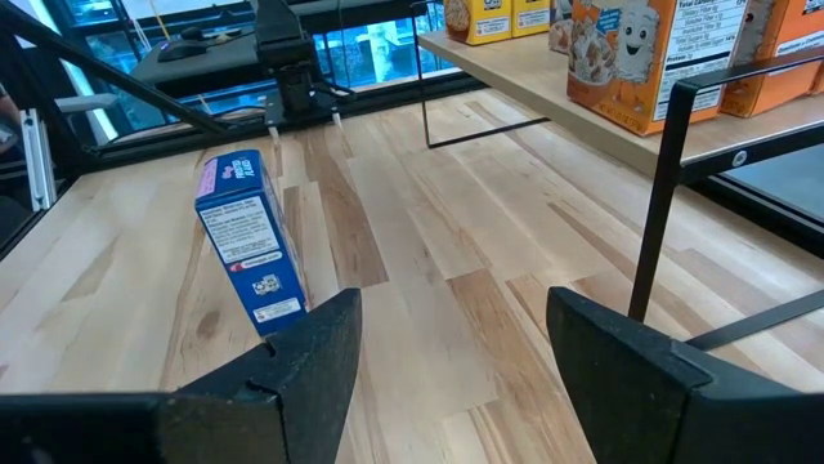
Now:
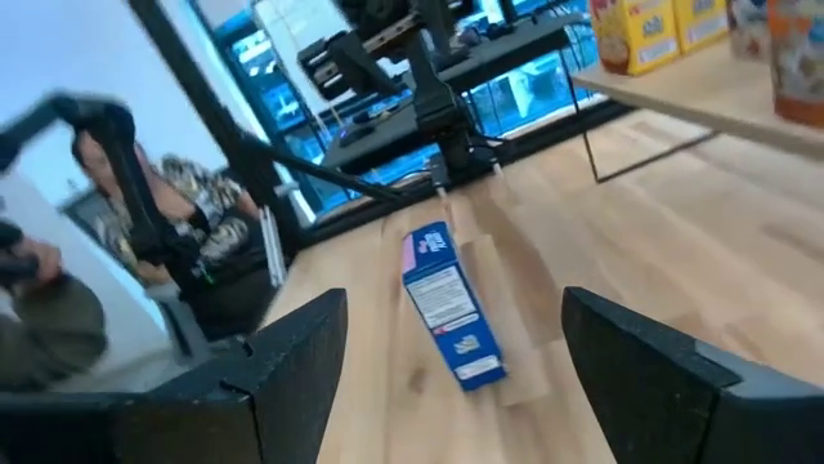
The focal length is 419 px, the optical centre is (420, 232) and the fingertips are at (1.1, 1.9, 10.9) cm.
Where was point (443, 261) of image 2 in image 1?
[247, 190]
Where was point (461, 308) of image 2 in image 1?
[263, 244]
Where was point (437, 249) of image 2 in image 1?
[242, 176]
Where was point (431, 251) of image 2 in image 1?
[236, 178]
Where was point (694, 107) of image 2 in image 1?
[511, 80]
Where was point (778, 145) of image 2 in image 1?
[566, 126]
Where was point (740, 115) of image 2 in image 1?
[543, 92]
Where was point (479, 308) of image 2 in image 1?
[285, 247]
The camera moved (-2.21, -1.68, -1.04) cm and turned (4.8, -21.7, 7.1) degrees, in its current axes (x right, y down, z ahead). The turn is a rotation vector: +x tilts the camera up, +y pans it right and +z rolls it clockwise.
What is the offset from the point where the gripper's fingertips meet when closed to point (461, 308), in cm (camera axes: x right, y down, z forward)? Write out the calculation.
In image 1: (263, 244)
Lens distortion: small
Without the rotation = (263, 244) rotated by (-4.8, 21.7, -7.1) degrees = (432, 286)
Disparity in x = 432 − 461 = -29 px
Pixels from centre = 432 − 420 = 12 px
Depth = (focal length × move right − pixels from centre × move ahead) / disparity = (419 × (-2.21) − 12 × (-1.04)) / (-29) = (-925.99 − (-12.48)) / (-29) = -913.51 / (-29) = 31.5 cm
Right of the camera = (x − centre x) × depth / focal length = (461 − 420) × 31.5 / 419 = 3.1 cm
Down from the camera = (y − centre y) × depth / focal length = (308 − 232) × 31.5 / 419 = 5.7 cm
Offset = (right, down, depth) − fingertips = (3.1, 5.7, 31.5) − (1.1, 1.9, 10.9) = (2.0, 3.8, 20.6) cm
Between the fingers? no
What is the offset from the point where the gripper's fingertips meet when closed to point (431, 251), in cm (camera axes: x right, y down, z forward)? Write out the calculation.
In image 1: (236, 178)
Lens distortion: small, but there's too little parallax to triangulate reliably
Depth ≈ 31.1 cm
Right of the camera = (x − centre x) × depth / focal length = (431 − 420) × 31.1 / 419 = 0.8 cm
Down from the camera = (y − centre y) × depth / focal length = (251 − 232) × 31.1 / 419 = 1.4 cm
Offset = (right, down, depth) − fingertips = (0.8, 1.4, 31.1) − (1.1, 1.9, 10.9) = (-0.3, -0.5, 20.2) cm
Between the fingers? no
